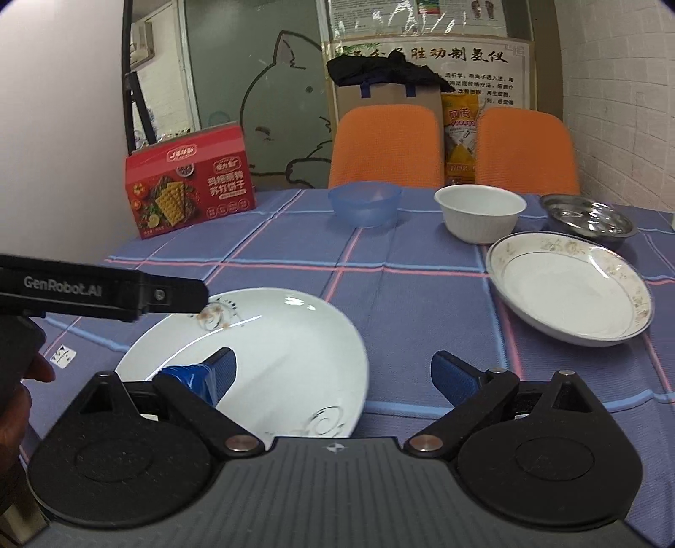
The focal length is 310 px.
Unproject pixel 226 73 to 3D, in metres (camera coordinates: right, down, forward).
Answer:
(-0.599, -1.083, 1.358)

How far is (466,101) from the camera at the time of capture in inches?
43.15

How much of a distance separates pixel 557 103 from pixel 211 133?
4.566 feet

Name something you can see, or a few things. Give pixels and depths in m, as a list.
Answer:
- flower-painted plate (270, 337): 0.218 m
- plaid tablecloth (413, 296): 0.275 m

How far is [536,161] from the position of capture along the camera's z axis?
79.0cm

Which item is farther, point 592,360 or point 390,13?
point 390,13

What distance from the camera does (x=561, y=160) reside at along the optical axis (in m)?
0.763

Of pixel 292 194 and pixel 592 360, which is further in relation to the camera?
pixel 292 194

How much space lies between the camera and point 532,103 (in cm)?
104.2

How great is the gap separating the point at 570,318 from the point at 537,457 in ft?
0.768

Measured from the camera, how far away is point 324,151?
4.889ft

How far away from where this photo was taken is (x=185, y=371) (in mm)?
95

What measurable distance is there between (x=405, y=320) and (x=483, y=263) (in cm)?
12.4

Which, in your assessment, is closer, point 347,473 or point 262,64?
point 347,473

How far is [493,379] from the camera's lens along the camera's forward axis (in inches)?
3.22

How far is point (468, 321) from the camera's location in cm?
23.7

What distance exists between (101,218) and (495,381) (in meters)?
0.787

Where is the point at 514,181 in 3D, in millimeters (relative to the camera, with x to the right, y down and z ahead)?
(540, -290, 826)
